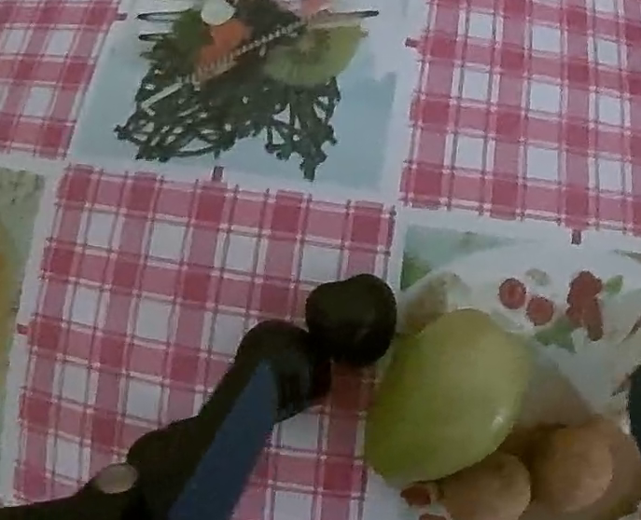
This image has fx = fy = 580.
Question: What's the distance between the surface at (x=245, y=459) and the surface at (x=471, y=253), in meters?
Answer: 0.111

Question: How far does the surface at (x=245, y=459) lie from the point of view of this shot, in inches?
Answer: 3.8

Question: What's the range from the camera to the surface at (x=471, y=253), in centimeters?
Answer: 18.0

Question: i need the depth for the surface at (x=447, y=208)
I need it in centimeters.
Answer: 18.3

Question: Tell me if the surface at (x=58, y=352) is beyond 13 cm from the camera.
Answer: Yes

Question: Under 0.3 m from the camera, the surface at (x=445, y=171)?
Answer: Yes

